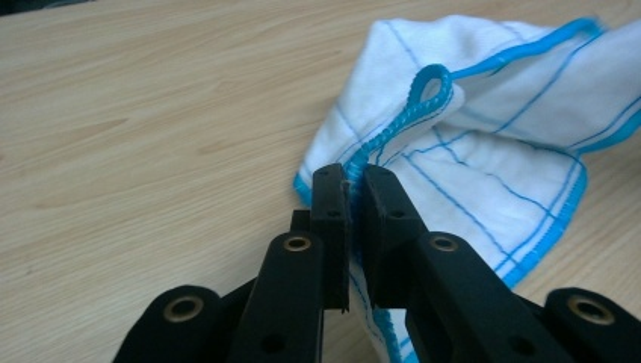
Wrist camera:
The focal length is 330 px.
The spot at pixel (569, 133) and the cloth @ (484, 136): distance in millimetres? Number only.
=> 43
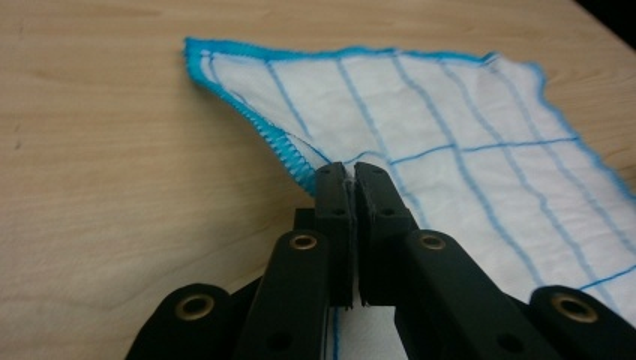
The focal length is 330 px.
The spot at pixel (65, 134) and the spot at pixel (216, 23): distance in millimetres? Number only.
=> 112
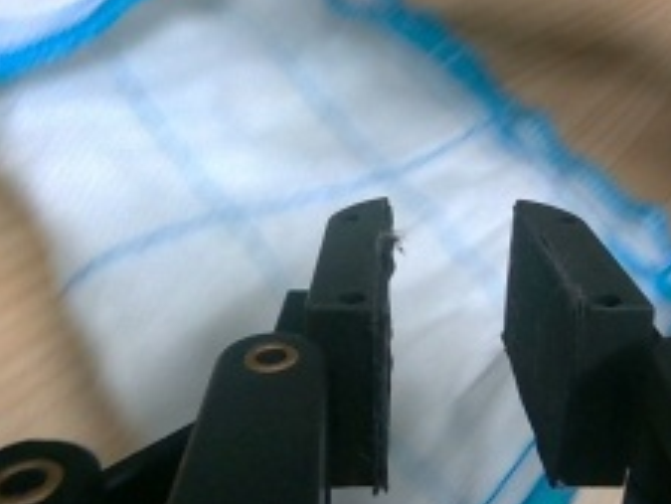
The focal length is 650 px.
The long single strip @ (251, 177) and the spot at pixel (514, 478): distance in millimetres? Number only.
=> 92
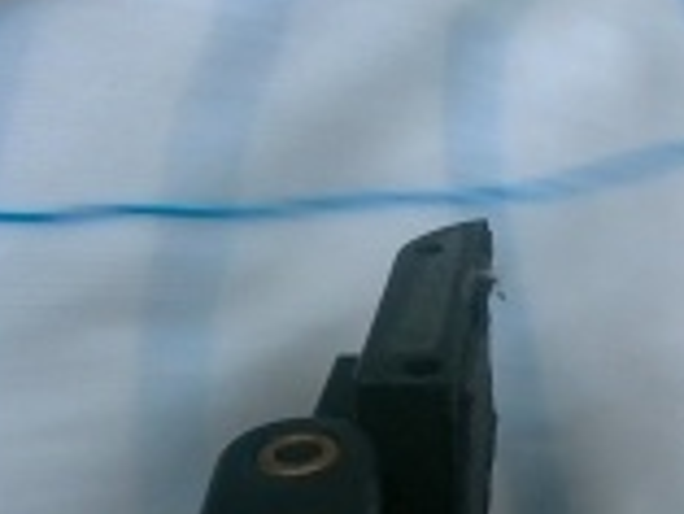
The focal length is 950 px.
The spot at pixel (368, 84) and the cloth @ (642, 58): distance in millimetres? Number only.
=> 51
